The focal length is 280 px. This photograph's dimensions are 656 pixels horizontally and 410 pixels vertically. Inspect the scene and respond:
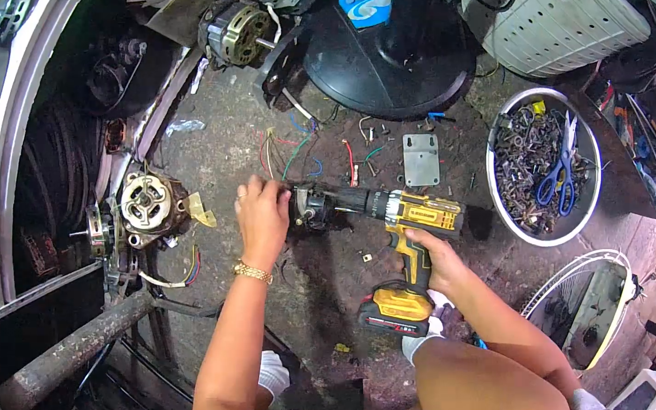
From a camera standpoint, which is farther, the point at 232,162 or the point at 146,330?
the point at 146,330

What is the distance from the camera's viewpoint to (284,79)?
518 mm

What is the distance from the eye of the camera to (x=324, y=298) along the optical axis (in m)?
0.582

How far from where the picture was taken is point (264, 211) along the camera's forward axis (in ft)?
1.368

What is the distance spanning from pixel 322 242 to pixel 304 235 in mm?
38

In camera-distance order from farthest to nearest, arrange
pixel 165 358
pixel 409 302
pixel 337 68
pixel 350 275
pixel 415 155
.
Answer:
pixel 165 358 > pixel 350 275 > pixel 415 155 > pixel 337 68 > pixel 409 302

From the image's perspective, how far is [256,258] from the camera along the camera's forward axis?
0.393 metres

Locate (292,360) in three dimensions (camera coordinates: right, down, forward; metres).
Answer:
(-0.087, 0.370, 0.603)

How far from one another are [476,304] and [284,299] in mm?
399

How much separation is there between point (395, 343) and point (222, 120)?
622mm

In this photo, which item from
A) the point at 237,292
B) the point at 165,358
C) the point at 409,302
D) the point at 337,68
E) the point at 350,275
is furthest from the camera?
the point at 165,358

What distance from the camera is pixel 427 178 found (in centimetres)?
50.8

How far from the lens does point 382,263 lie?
0.543 m

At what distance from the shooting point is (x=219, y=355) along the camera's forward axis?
0.295 metres

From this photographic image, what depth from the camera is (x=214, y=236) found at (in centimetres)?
59.1

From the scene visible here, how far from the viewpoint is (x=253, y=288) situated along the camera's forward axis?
0.367 metres

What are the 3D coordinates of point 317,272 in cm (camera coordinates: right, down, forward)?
(-2.2, 13.8, 57.3)

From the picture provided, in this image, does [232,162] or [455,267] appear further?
[232,162]

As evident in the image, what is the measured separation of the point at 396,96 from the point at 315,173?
201 mm

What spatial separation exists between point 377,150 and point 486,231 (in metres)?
0.291

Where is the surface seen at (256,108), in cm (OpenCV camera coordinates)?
(-14.7, -19.5, 54.1)

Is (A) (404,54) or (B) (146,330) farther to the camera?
(B) (146,330)

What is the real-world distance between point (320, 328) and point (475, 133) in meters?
0.525
